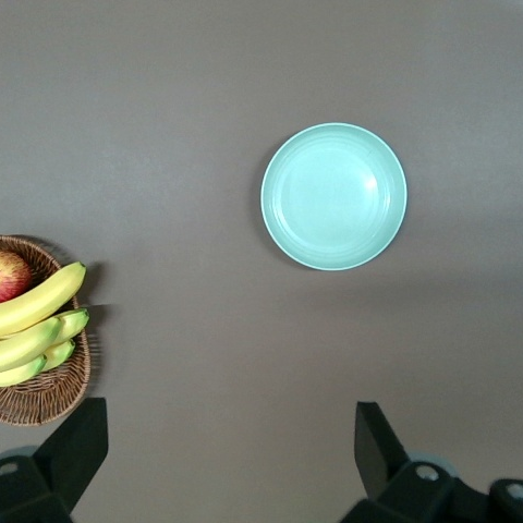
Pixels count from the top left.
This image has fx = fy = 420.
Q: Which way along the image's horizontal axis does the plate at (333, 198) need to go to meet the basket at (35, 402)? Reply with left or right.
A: left
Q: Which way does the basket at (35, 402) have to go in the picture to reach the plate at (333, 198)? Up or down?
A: up
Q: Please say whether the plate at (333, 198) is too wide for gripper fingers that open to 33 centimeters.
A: no
